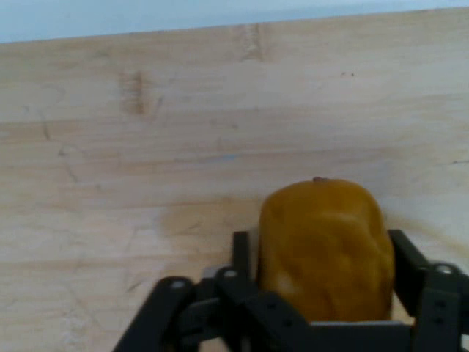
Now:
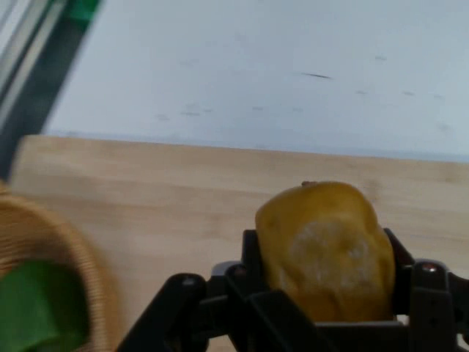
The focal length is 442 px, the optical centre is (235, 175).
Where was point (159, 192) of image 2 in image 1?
out of view
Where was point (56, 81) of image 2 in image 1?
out of view
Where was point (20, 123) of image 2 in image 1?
out of view
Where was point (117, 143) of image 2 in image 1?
out of view
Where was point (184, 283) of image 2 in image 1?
on the gripper
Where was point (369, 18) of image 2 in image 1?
out of view
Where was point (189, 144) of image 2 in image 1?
out of view
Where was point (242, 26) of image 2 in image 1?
out of view
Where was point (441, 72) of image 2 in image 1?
out of view
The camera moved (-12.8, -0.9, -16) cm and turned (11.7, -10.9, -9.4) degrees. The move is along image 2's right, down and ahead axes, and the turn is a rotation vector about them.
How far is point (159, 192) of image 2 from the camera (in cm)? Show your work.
Match in image 1: out of view, so can't triangulate
Depth ≈ 45.1 cm
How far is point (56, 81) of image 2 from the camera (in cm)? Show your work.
Match in image 1: out of view, so can't triangulate
Depth ≈ 55.4 cm
